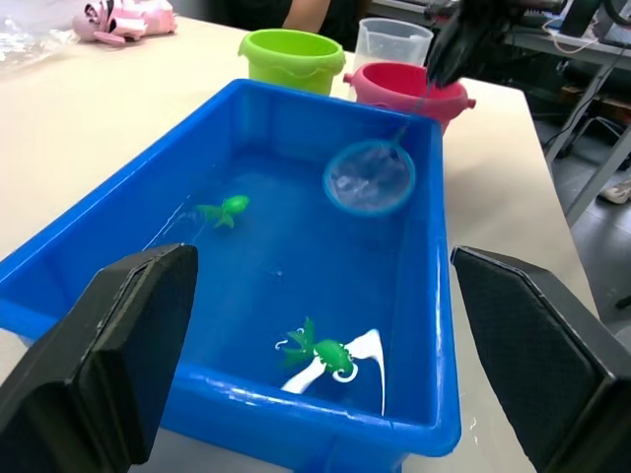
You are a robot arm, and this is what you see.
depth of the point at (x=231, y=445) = 0.18 m
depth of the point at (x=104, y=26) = 0.62 m
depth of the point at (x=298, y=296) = 0.25 m
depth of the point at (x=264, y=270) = 0.27 m
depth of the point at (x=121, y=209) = 0.22 m
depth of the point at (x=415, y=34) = 0.53 m
